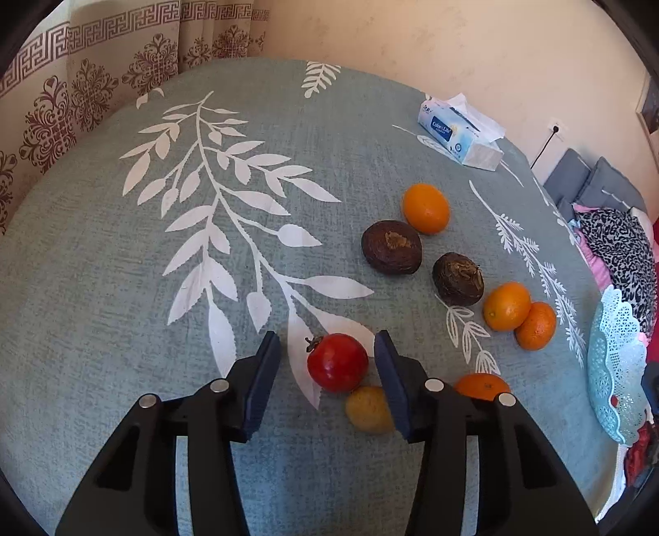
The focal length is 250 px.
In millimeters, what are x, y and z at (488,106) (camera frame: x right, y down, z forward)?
(769, -790, 829)

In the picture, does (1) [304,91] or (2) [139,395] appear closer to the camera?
(2) [139,395]

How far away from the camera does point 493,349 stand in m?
0.152

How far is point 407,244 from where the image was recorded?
0.515 ft

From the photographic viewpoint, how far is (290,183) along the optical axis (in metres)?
0.194

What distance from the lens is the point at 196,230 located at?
151 mm

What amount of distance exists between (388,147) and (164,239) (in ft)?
0.812

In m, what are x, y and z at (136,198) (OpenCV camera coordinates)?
(-0.147, -0.057, 0.150)

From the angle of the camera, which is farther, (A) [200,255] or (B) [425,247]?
(B) [425,247]

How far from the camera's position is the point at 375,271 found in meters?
0.165

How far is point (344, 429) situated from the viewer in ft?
0.351

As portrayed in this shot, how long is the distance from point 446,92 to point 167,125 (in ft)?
3.747

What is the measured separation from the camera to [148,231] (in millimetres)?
141

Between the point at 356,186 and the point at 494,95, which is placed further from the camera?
the point at 494,95

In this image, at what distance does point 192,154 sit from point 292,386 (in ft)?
0.676

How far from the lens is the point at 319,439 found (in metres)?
0.102

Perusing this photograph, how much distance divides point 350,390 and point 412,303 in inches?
2.95

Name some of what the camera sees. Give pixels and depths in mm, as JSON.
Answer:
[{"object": "red fruit", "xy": [338, 363], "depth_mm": 106}]
